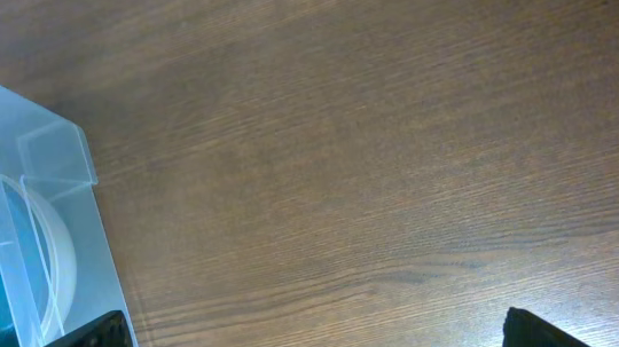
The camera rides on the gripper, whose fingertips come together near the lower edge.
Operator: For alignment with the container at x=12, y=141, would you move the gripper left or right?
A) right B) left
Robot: B
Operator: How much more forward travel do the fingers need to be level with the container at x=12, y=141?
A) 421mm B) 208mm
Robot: B
